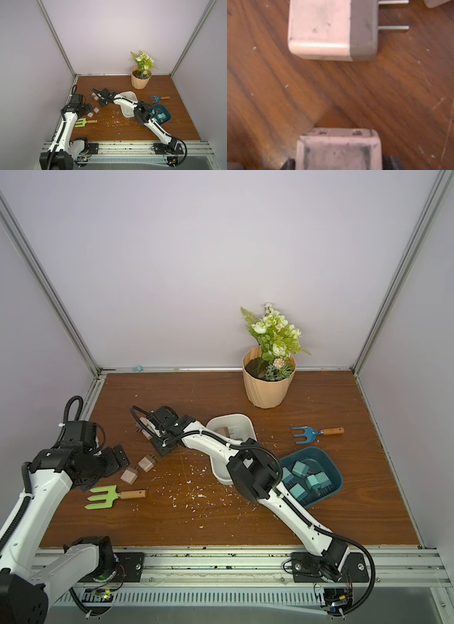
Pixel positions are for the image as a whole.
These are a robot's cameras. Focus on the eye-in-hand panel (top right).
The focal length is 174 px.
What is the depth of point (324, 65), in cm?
11.0
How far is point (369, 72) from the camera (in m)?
0.11
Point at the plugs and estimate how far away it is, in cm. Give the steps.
Location: (332, 13)
Opposite edges: (288, 13), (378, 14)
Size in pixels = sqrt((378 - 288)^2 + (14 - 13)^2) = 90 px
Real size ≈ 4.5 cm
Distance from the camera = focal length * real size / size in pixels = 174 * 4.5 / 90 = 8.7 cm
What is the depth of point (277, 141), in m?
0.11
